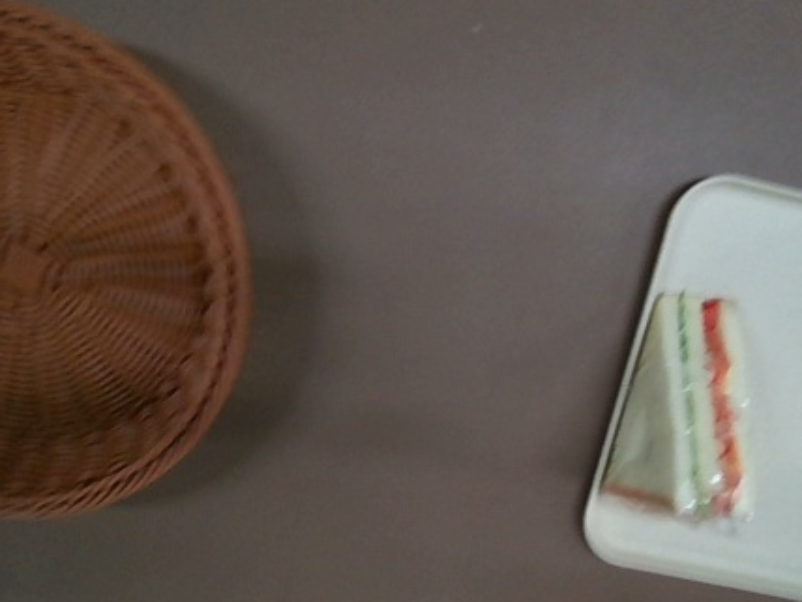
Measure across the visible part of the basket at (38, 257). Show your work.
True size ≈ 28.6 cm
Edges: (38, 10), (38, 516)
Size in pixels = 516 − 10 = 506 px
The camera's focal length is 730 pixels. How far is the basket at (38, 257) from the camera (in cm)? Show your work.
Depth = focal length × true size / size in pixels = 730 × 28.6 / 506 = 41.3 cm
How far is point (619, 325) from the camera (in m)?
0.475
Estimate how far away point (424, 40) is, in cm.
44.0
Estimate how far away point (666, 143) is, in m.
0.453
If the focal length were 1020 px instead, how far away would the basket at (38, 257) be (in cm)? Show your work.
Depth = focal length × true size / size in pixels = 1020 × 28.6 / 506 = 57.7 cm
